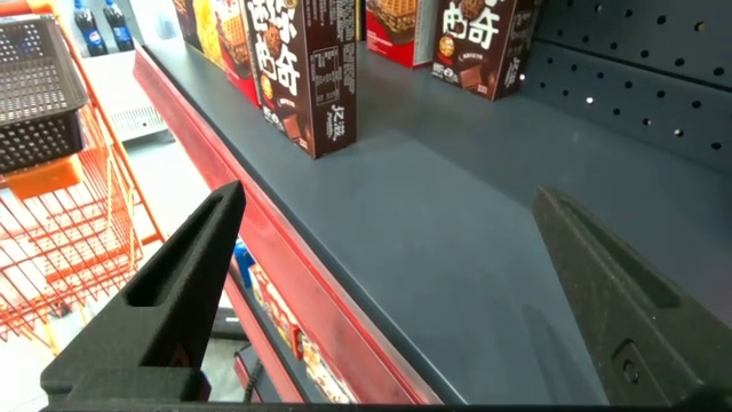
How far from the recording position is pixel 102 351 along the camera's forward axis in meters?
0.07

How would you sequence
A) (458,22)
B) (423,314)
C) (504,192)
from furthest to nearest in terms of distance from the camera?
(458,22) > (504,192) > (423,314)

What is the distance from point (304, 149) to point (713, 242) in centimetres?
30.4

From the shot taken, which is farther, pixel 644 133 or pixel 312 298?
pixel 644 133

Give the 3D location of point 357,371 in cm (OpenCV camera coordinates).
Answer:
(-0.4, 9.4, 21.3)

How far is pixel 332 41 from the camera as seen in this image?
267mm

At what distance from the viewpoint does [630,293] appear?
7.8cm

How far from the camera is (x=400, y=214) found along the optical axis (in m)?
0.27

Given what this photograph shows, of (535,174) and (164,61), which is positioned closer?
(535,174)

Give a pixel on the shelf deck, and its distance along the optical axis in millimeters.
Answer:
(458, 263), 237 millimeters

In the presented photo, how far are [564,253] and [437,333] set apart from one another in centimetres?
11.4

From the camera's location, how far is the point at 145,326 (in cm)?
7.0

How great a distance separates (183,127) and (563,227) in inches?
15.64

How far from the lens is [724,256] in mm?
234

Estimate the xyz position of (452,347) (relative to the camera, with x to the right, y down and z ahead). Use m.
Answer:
(0.046, 0.074, 0.195)

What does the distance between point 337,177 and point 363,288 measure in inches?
4.38

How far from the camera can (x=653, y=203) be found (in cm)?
27.4

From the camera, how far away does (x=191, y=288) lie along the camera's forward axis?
8.2 cm
